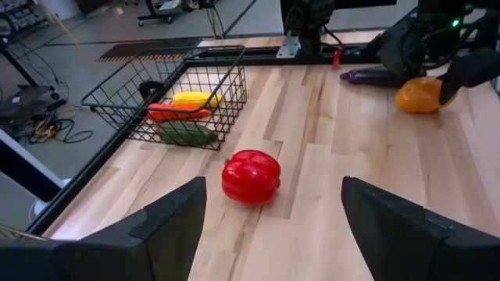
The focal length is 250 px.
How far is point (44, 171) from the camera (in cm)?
158.0
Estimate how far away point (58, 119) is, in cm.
254.6
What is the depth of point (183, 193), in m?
0.086
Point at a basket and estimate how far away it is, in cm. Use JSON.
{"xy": [146, 89], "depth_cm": 67.9}
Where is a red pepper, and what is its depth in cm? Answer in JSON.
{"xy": [252, 170], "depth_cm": 35.5}
